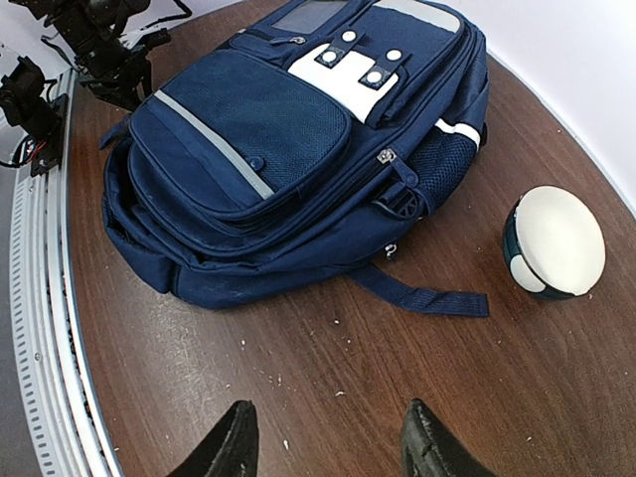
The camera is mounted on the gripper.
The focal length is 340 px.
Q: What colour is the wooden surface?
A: The wooden surface is dark brown.
Q: Range to the point at 556,238? Use centimeters.
A: 27.5
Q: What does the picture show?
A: A navy blue backpack lies on a dark wooden surface next to a rounded object with a white top, with black gripper fingers at the bottom edge and some black robotic-looking hardware at the upper left.
Q: Is the table at 447,378 nearer to the camera than point 41,148, or the other way round?
A: table at 447,378
Q: Which lies at the greater depth: point 194,424 or point 615,250?
A: point 615,250
Q: Say which is more distant from the camera: point 230,174 or point 47,283.
A: point 47,283
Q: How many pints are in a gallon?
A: Eight pints
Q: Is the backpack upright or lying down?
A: The backpack is lying down.
